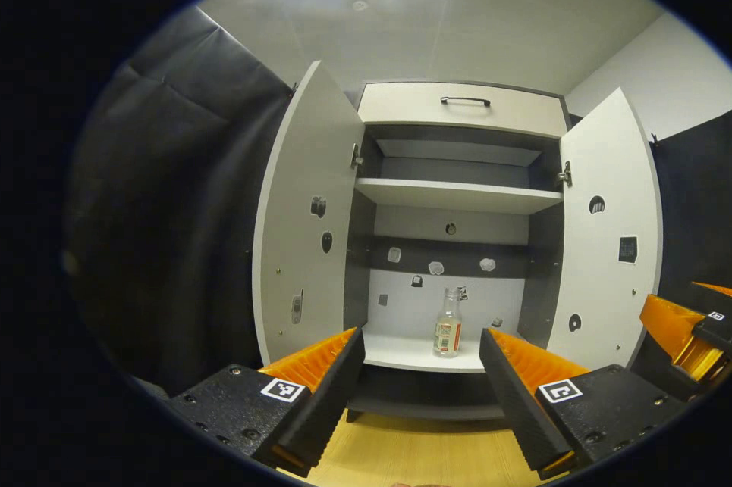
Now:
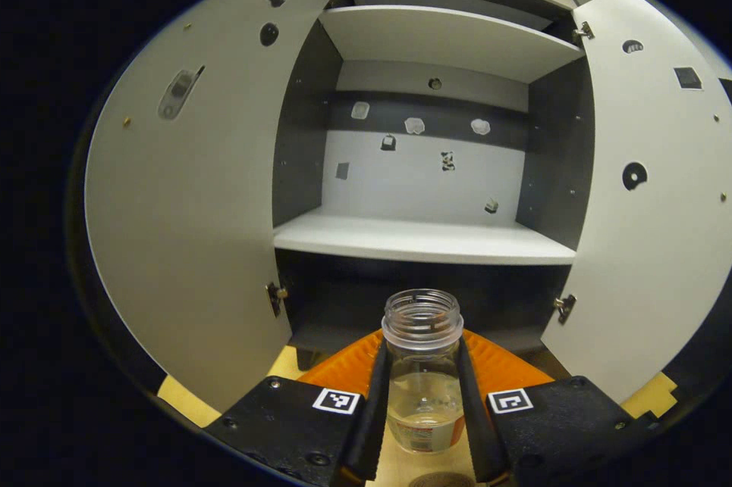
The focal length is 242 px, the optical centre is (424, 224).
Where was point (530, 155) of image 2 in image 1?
[529, 281]
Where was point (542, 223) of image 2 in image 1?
[530, 336]
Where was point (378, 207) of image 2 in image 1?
[410, 325]
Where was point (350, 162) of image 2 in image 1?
[388, 294]
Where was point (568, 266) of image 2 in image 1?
hidden
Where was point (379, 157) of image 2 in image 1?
[410, 292]
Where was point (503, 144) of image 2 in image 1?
[506, 276]
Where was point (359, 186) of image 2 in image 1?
[396, 312]
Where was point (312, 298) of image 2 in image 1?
[360, 387]
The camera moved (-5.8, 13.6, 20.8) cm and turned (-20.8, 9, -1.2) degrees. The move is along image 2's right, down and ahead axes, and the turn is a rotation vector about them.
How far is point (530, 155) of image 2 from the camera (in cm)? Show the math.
In image 1: (529, 281)
Lens distortion: too large to triangulate
Depth ≈ 52.1 cm
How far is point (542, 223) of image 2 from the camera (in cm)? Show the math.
In image 1: (530, 336)
Lens distortion: too large to triangulate
Depth ≈ 46.0 cm
